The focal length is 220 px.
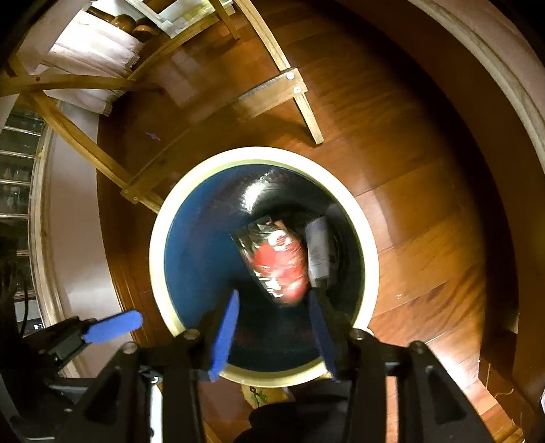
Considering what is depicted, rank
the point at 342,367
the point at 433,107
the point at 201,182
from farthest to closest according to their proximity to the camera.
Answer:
the point at 433,107 → the point at 201,182 → the point at 342,367

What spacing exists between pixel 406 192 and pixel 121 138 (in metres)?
0.976

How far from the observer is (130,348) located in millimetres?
60

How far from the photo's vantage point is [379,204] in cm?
38.1

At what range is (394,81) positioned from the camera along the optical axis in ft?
1.221

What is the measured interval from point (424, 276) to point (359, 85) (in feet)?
1.456

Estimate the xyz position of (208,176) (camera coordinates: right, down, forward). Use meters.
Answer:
(-0.067, -0.048, 0.216)

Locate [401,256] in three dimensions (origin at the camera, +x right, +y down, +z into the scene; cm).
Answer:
(25.3, 6.5, 36.2)

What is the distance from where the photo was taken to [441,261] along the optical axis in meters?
0.333

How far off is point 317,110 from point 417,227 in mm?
326

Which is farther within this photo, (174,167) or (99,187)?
(99,187)

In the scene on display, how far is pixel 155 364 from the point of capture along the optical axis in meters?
0.059

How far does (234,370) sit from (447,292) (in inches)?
17.15

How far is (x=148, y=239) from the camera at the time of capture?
0.559m

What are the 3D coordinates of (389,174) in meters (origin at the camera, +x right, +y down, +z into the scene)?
(0.233, -0.098, 0.376)

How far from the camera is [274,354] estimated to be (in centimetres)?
22.6

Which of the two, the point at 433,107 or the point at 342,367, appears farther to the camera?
the point at 433,107

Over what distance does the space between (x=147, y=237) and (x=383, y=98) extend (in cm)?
72.3

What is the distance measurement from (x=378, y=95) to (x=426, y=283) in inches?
16.59

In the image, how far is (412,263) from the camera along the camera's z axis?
35.4 cm

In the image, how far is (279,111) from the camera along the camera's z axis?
0.456 metres

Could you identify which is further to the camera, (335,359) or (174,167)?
(174,167)

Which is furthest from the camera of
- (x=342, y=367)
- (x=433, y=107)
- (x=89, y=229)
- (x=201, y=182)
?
(x=89, y=229)
